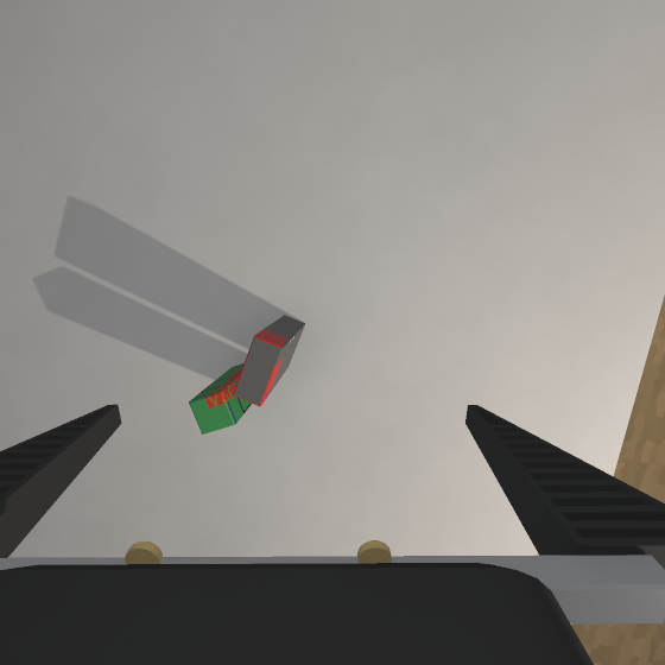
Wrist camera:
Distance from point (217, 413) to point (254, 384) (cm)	3.0
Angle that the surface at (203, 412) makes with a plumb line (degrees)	90
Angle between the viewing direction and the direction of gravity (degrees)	11
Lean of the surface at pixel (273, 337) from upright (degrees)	1
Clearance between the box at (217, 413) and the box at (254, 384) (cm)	0.7
